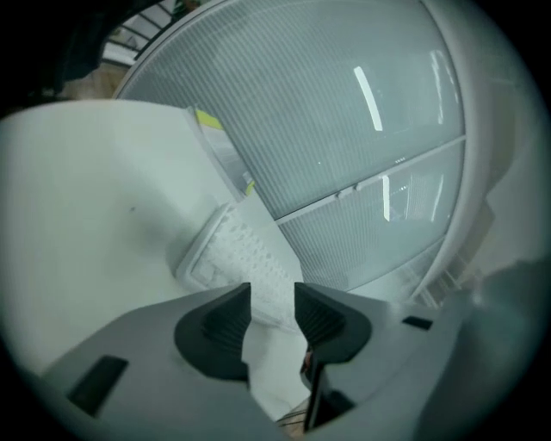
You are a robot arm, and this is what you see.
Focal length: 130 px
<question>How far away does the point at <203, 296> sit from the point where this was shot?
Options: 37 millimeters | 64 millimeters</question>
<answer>64 millimeters</answer>
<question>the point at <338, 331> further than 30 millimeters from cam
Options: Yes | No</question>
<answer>Yes</answer>
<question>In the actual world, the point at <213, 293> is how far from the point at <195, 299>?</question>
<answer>14 millimeters</answer>
